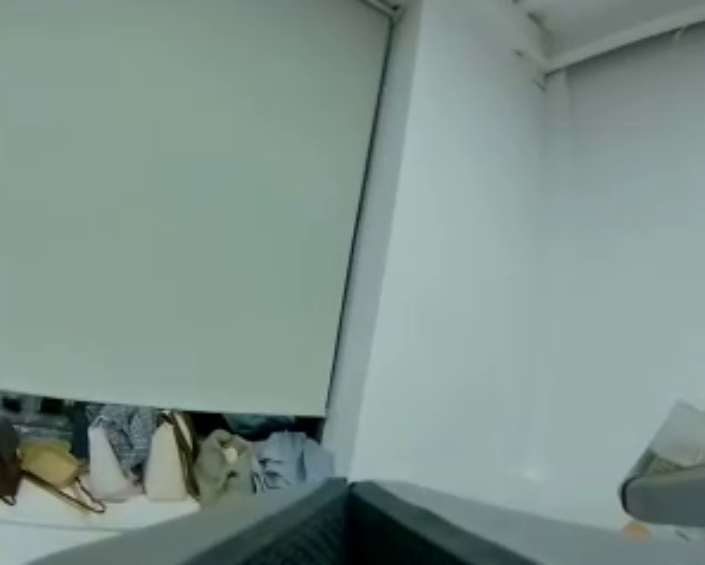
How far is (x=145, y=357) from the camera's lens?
1.075 metres

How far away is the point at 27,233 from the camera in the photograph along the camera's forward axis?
894mm

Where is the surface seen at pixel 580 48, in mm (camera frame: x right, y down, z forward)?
(1306, -1375, 1694)

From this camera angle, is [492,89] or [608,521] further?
[492,89]

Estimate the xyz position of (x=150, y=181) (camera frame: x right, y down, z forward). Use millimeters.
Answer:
(-671, -346, 1096)

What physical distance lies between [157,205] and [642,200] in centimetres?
209.9

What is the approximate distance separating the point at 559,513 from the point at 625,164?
179.7 centimetres

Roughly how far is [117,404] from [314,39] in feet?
5.316

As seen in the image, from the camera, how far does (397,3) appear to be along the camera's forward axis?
1591 mm

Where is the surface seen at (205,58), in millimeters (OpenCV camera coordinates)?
(-541, -843, 1178)

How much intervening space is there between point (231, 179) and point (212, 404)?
81.0cm

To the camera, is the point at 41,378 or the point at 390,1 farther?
the point at 390,1

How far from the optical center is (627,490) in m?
0.146

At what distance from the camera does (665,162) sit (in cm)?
139.5

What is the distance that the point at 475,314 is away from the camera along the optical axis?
154.5 cm

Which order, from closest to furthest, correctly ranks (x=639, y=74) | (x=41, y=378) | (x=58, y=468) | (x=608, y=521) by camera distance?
(x=58, y=468), (x=41, y=378), (x=608, y=521), (x=639, y=74)

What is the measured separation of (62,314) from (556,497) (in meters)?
2.211

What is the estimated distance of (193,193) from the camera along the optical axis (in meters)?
1.169

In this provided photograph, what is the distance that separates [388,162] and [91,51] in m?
1.182

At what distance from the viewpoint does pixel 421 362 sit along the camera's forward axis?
1.384 meters

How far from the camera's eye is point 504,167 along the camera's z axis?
66.63 inches

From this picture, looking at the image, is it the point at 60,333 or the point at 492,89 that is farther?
the point at 492,89

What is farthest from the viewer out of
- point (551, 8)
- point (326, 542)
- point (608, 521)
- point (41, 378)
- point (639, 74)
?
point (551, 8)
